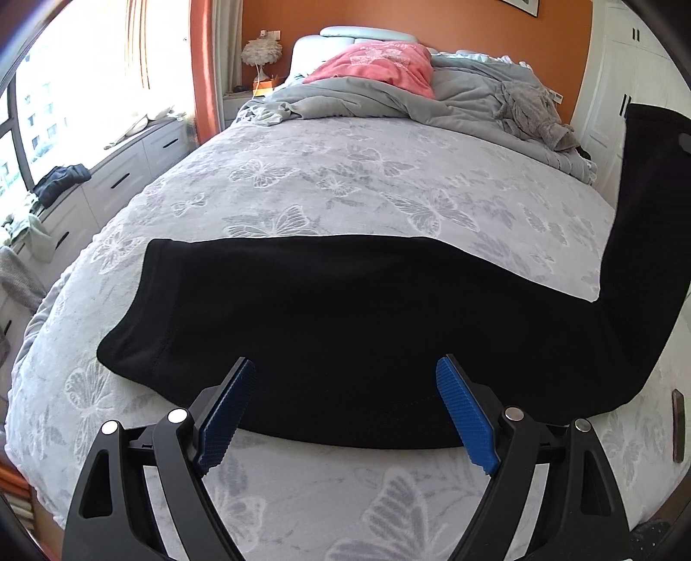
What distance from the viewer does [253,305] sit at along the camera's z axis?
23.7 centimetres

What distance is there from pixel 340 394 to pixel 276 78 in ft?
6.443

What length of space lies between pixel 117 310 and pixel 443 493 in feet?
1.250

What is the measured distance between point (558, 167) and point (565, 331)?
1.142 metres

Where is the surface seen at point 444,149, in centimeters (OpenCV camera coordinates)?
(28.5, -41.6, 67.5)

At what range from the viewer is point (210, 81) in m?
1.112

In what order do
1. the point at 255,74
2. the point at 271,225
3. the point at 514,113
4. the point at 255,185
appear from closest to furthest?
the point at 271,225, the point at 255,185, the point at 514,113, the point at 255,74

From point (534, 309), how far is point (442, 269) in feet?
0.430

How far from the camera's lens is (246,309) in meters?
0.233

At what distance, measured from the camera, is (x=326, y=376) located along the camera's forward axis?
207 mm

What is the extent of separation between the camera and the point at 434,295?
26.9cm

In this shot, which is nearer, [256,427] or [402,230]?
[256,427]

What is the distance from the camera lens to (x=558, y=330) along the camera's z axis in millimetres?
257

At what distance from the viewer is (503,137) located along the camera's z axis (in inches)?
35.30

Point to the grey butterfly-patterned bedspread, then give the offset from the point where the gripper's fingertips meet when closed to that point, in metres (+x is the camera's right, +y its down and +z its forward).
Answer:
(346, 182), offset (-0.001, -0.225, 0.317)

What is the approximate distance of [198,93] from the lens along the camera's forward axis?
3.723ft

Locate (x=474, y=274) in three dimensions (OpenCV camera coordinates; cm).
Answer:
(15.2, -1.9, 29.5)

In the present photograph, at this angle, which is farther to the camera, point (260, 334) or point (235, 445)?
point (260, 334)
